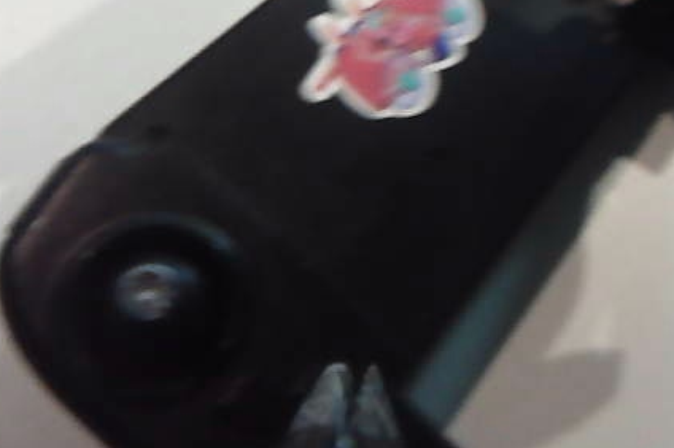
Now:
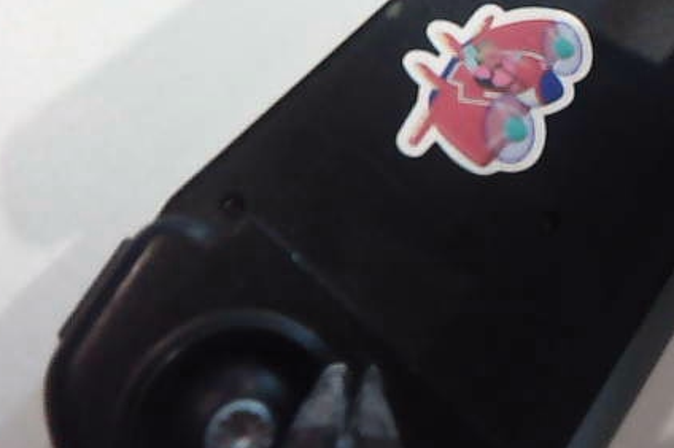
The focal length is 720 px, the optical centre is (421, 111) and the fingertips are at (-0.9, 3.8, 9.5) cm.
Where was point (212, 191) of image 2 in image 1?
[140, 123]
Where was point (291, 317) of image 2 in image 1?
[205, 220]
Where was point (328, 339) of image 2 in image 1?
[237, 239]
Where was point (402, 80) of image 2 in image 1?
[311, 37]
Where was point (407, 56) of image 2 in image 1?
[316, 18]
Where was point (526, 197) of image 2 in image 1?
[417, 137]
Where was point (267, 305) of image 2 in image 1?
[185, 211]
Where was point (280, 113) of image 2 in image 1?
[201, 63]
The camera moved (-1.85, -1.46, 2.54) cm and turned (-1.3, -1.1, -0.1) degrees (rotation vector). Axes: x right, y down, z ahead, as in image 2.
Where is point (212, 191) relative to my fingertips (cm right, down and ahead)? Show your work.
Same point in image 1: (140, 123)
Lens distortion: small
Without the rotation = (140, 123) rotated by (1.3, 1.1, 0.1) degrees = (156, 106)
Parallax in y = 106 - 191 = -85 px
Pixels from centre = 106 - 111 = -5 px
Depth = (focal length · move down - pixels from centre · move ahead) / parallax = (720 · (-1.46) - (-5) · 2.54) / (-85) = (-1051.2 - (-12.7)) / (-85) = -1038.5 / (-85) = 12.2 cm
Right of the camera = (x - centre x) · depth / focal length = (212 - 421) · 12.2 / 720 = -3.5 cm
Down from the camera = (y - centre y) · depth / focal length = (191 - 111) · 12.2 / 720 = 1.4 cm
From the fingertips = (right, down, depth) - fingertips = (-3.5, 1.4, 12.2) - (-0.9, 3.8, 9.5) = (-2.6, -2.4, 2.7) cm
Between the fingers? no
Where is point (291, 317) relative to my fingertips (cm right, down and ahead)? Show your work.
Same point in image 1: (205, 220)
Lens distortion: small
Without the rotation = (205, 220) rotated by (1.3, 1.1, 0.1) degrees = (220, 202)
Parallax in y = 202 - 317 = -115 px
Pixels from centre = 202 - 111 = 91 px
Depth = (focal length · move down - pixels from centre · move ahead) / parallax = (720 · (-1.46) - 91 · 2.54) / (-115) = (-1051.2 - 231.14) / (-115) = -1282.34 / (-115) = 11.2 cm
Right of the camera = (x - centre x) · depth / focal length = (291 - 421) · 11.2 / 720 = -2.0 cm
Down from the camera = (y - centre y) · depth / focal length = (317 - 111) · 11.2 / 720 = 3.2 cm
From the fingertips = (right, down, depth) - fingertips = (-2.0, 3.2, 11.2) - (-0.9, 3.8, 9.5) = (-1.1, -0.6, 1.7) cm
Between the fingers? no
